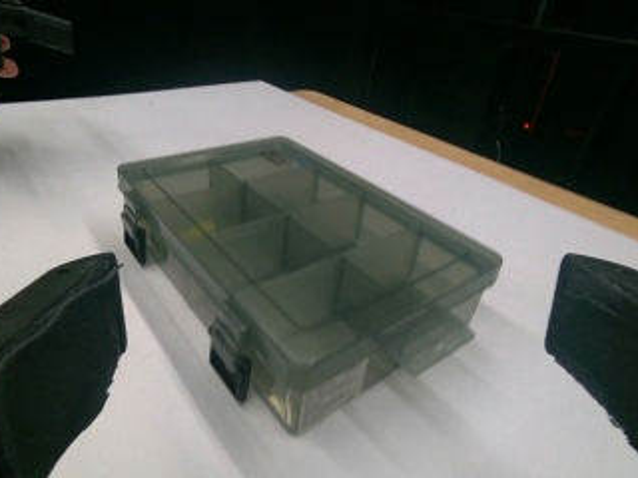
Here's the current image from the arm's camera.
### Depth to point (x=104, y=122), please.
463 mm

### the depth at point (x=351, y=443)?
178 mm

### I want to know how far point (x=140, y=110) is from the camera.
507 mm

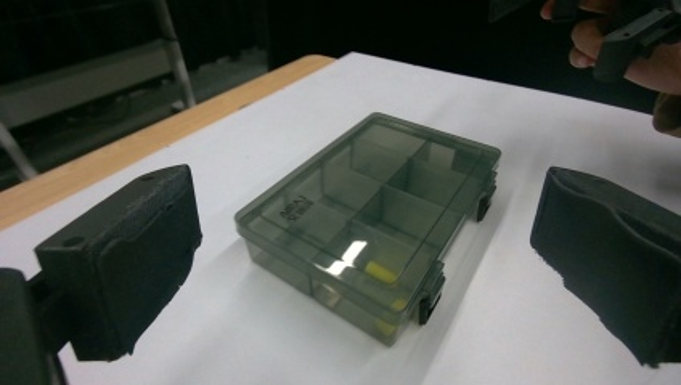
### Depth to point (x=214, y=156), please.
380 mm

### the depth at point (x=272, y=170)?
360 mm

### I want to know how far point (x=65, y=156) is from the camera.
1476 mm

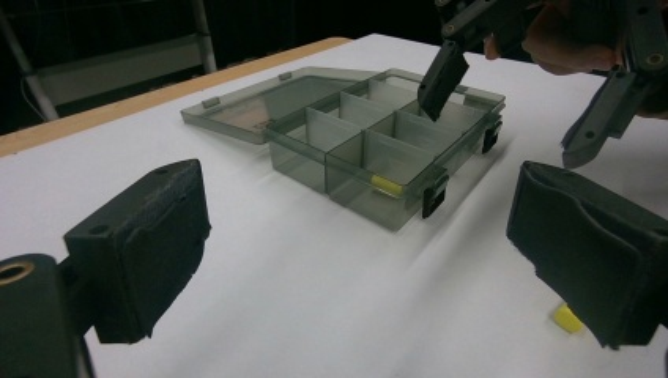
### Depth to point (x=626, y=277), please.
62 mm

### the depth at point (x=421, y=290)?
197 mm

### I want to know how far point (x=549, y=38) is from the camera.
203 mm

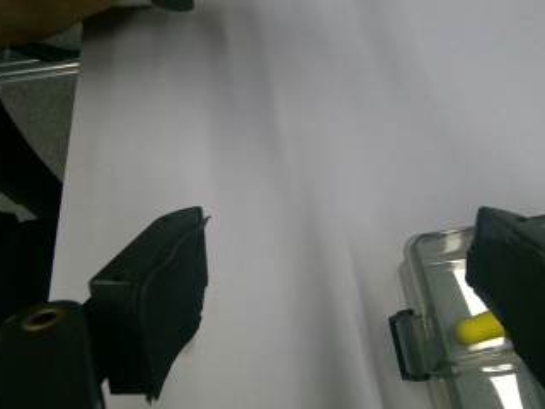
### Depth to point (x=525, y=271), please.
72 mm

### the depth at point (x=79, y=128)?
233 mm

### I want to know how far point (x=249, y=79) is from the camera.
233 mm

